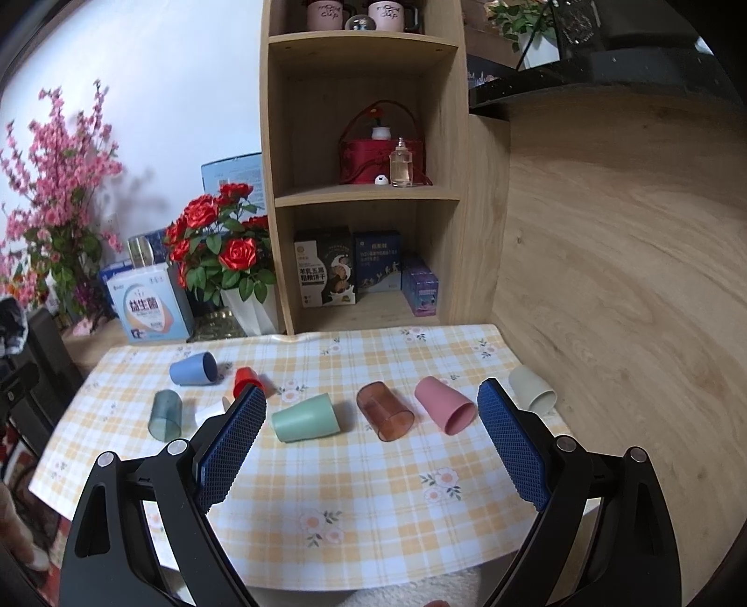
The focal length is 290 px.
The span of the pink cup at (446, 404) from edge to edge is 0.065 m.
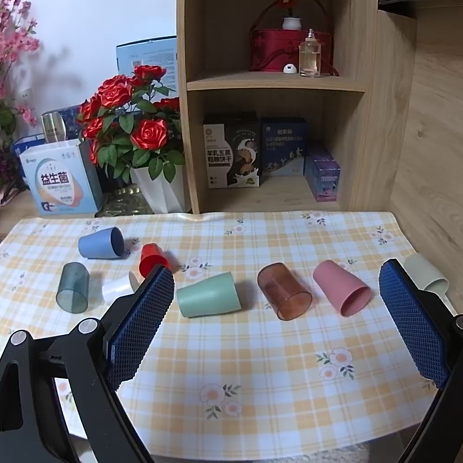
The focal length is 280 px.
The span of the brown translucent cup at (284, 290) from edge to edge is 0.065 m.
